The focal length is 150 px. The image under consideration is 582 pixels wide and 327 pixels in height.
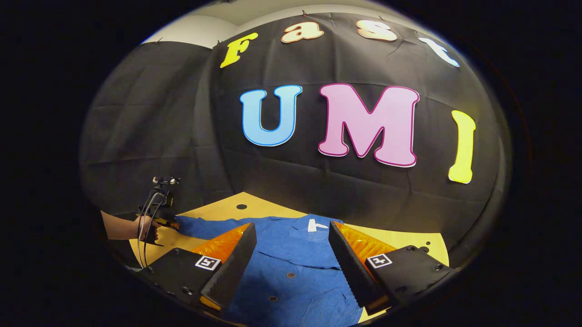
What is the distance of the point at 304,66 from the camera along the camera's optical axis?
0.480 meters

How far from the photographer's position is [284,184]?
680 mm

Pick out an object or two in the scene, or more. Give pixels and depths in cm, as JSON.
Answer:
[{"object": "blue garment", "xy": [291, 259], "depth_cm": 35.1}]

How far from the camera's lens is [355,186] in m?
0.505

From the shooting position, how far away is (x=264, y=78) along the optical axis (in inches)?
22.55

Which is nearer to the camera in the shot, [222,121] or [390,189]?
[390,189]

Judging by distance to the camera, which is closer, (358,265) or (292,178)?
(358,265)

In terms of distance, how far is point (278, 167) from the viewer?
26.36 inches

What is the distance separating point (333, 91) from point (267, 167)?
1.609ft

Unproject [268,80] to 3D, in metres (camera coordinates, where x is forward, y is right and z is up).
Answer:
(0.567, -0.113, 0.469)

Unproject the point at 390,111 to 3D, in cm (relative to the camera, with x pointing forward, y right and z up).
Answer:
(36.6, 32.4, 21.0)

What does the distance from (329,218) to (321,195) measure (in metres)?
0.124

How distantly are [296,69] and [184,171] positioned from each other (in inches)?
36.64

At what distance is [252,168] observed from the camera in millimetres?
754

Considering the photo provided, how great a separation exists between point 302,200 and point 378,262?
608mm

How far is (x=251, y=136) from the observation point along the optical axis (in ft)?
2.210

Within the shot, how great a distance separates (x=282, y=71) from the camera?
52.8 centimetres

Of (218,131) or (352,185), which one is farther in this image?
(218,131)
